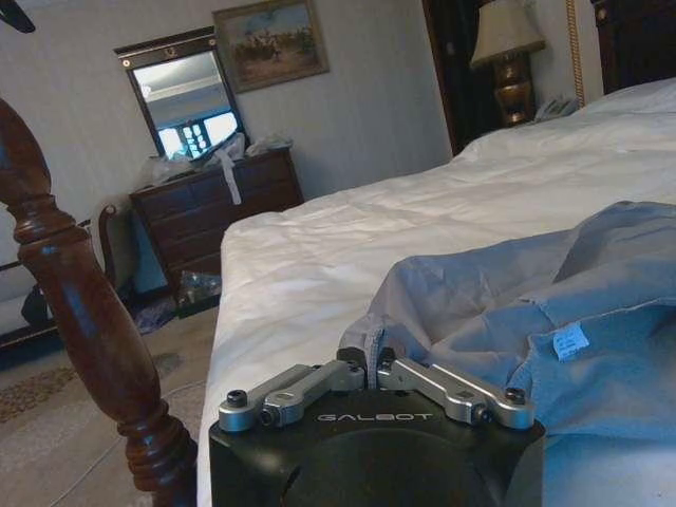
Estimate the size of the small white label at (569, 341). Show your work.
True size ≈ 2.0 cm
Edges: (562, 328), (576, 354)
Size in the image = √((576 - 562)² + (354 - 328)²) = 30 px
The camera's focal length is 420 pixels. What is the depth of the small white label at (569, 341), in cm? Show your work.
Distance from the camera = focal length · true size / size in the image = 420 · 2.0 / 30 = 28.0 cm
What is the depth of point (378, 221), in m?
1.04
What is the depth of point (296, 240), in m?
1.13
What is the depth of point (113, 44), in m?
3.10
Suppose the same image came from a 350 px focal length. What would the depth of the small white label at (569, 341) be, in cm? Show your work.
Distance from the camera = focal length · true size / size in the image = 350 · 2.0 / 30 = 23.3 cm
